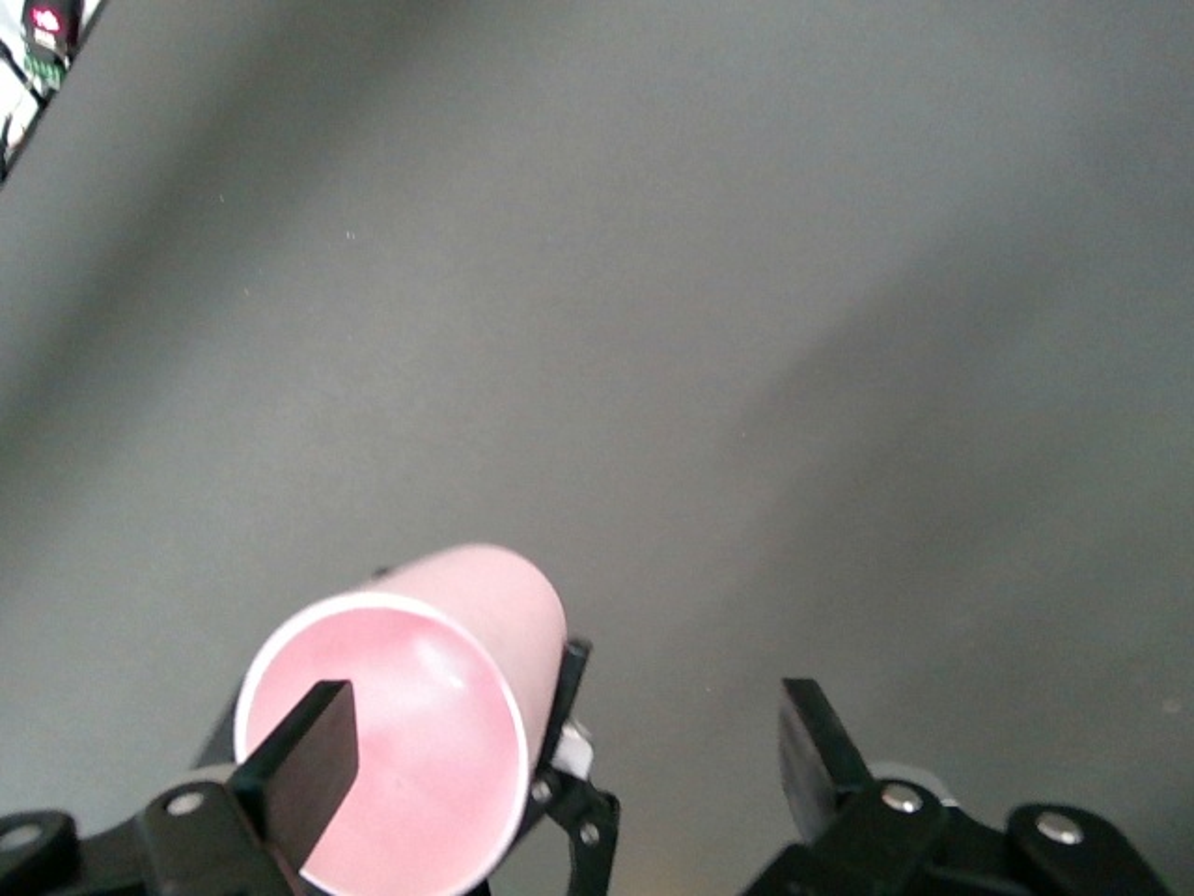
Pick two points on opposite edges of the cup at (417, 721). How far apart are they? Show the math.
True size ~ 8.4 cm
Endpoints: (243, 680), (541, 750)
Size in the image = sqrt((541 - 243)**2 + (750 - 680)**2) = 306 px
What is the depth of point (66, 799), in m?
0.74
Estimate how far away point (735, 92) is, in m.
0.52
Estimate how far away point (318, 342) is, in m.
0.59
